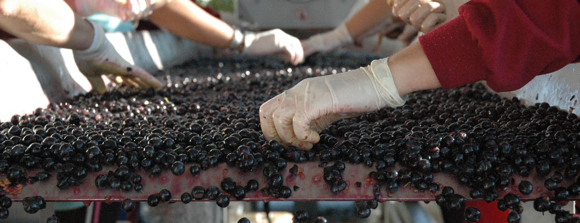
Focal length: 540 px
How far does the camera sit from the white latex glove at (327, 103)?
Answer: ~0.687 m
